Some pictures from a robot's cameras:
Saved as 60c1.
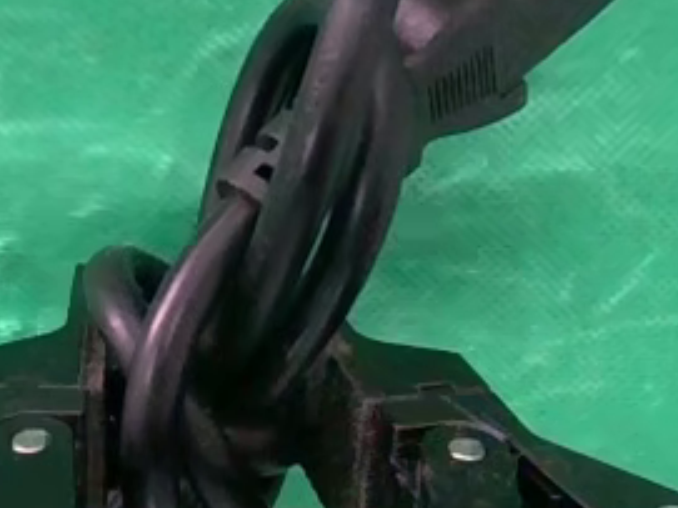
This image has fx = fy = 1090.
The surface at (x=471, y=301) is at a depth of 16.1 centimetres.
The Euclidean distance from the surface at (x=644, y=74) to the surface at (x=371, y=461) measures 6.4 centimetres.
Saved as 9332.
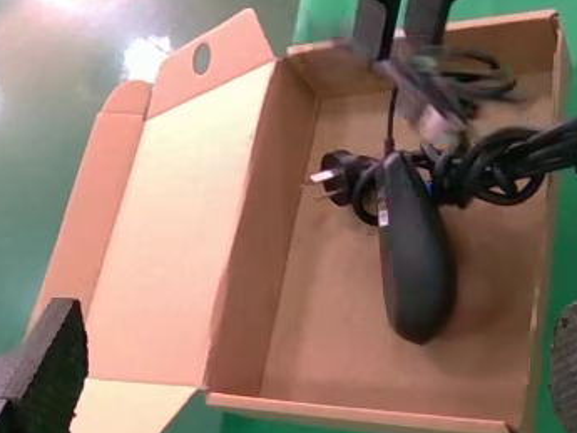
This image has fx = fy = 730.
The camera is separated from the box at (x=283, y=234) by 47.8 centimetres.
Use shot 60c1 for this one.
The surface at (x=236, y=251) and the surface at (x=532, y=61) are 4.3 centimetres apart.
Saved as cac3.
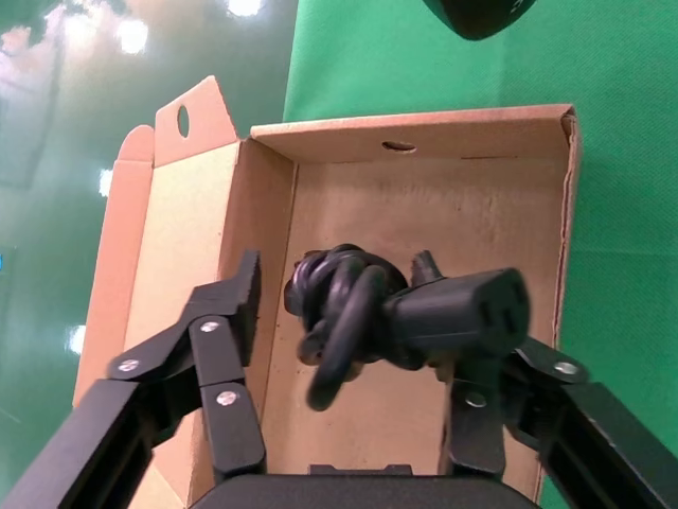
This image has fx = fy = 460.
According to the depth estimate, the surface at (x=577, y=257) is 22.0 centimetres from the camera.
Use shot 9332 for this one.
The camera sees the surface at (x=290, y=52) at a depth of 49.4 centimetres.
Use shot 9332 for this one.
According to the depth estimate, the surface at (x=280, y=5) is 171.5 centimetres from the camera.
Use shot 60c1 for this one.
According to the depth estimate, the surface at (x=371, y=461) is 13.3 centimetres from the camera.
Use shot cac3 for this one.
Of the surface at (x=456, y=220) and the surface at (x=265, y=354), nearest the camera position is the surface at (x=456, y=220).
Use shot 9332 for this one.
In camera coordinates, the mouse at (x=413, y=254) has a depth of 37.1 centimetres.
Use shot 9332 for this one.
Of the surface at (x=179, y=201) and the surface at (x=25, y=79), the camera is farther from the surface at (x=25, y=79).
